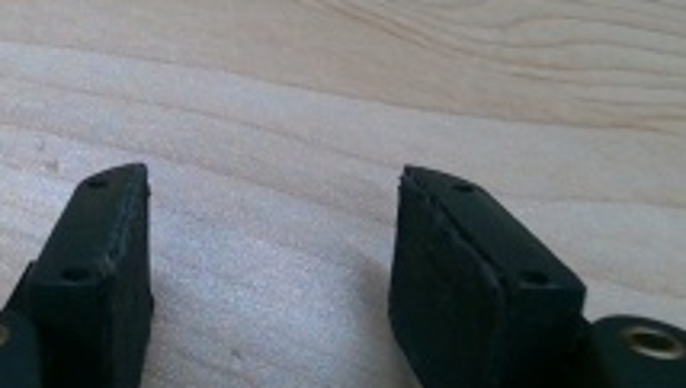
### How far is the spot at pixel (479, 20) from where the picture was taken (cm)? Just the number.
15.0

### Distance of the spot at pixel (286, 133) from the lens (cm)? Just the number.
12.8

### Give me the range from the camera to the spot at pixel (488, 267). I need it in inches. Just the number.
2.9

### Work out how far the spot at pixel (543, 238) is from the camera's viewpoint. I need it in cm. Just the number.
12.5

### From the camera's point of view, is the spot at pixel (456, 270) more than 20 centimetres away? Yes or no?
No.

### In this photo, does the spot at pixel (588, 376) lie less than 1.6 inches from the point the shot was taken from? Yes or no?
No.

